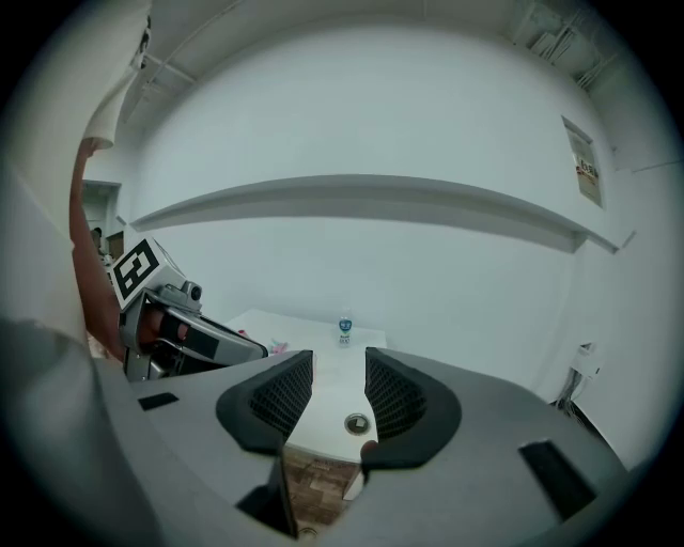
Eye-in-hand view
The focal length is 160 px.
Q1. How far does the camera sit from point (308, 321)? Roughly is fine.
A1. about 86 cm

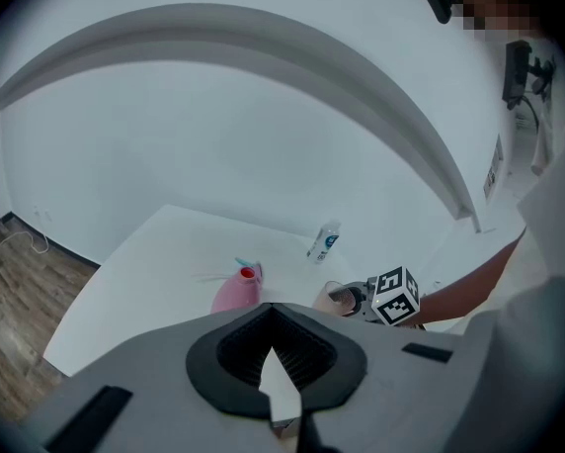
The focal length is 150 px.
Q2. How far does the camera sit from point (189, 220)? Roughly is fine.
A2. about 48 cm

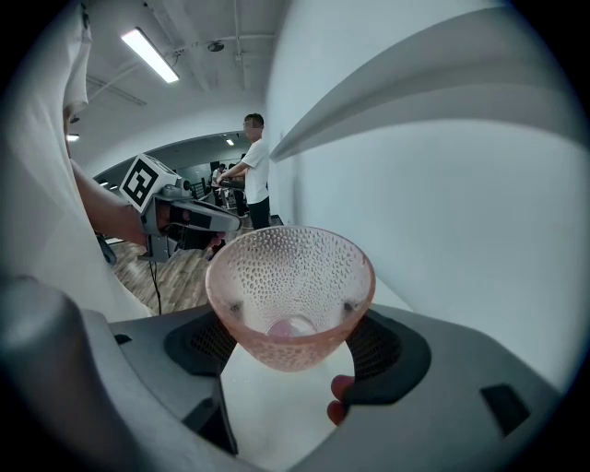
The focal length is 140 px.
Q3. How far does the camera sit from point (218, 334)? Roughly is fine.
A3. about 6 cm

